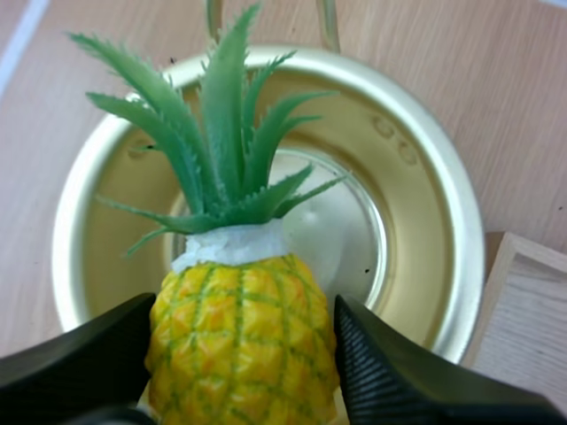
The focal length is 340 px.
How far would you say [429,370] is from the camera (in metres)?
0.067

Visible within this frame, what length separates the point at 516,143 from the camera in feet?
0.643

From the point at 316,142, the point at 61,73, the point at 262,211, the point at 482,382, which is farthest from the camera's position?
the point at 61,73

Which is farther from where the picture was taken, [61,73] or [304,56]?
[61,73]

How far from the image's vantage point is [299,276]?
0.336ft

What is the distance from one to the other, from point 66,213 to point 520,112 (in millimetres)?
240

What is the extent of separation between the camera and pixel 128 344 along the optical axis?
0.315ft

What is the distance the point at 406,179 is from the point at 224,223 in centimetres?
8.7

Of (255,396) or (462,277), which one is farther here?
(462,277)

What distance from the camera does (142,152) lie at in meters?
0.152

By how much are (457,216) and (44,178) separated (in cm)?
23.5

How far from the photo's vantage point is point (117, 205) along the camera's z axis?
0.147 metres

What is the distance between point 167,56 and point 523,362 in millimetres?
270

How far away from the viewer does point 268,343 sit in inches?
3.33

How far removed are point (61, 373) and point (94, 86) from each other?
0.205 metres

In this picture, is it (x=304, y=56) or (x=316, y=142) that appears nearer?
(x=304, y=56)

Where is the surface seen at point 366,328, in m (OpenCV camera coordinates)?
(0.020, 0.029, 0.087)

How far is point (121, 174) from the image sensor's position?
0.149m

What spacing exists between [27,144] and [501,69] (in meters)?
0.297

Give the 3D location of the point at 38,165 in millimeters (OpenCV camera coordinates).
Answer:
(-158, -32, 216)

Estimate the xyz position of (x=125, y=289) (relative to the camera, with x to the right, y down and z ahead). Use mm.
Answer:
(-76, 34, 160)

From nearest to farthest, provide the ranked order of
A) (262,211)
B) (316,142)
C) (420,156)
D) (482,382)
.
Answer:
(482,382), (262,211), (420,156), (316,142)

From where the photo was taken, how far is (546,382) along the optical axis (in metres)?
0.173
